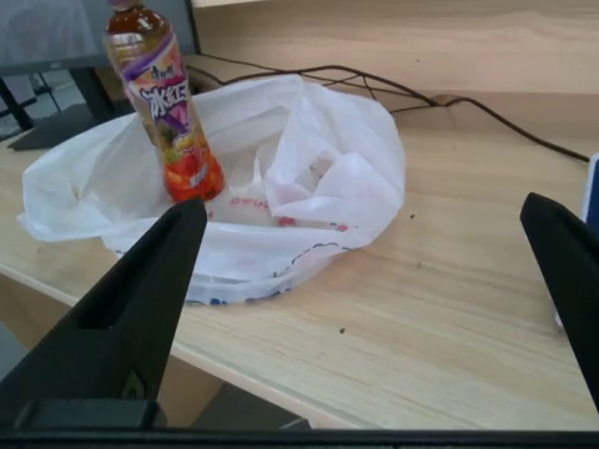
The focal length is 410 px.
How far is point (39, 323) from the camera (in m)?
0.810
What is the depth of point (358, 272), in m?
0.325
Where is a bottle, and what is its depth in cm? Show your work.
Location: (142, 50)
Edge pixels: (136, 109), (187, 88)
Apparent size = √((187 − 136)² + (109 − 88)²) = 55 px
Real size ≈ 5.1 cm
Distance from the camera = focal length × real size ÷ apparent size = 410 × 5.1 ÷ 55 = 38.0 cm
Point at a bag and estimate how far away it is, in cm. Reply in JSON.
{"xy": [306, 144], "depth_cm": 39.7}
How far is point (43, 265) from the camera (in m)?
0.411
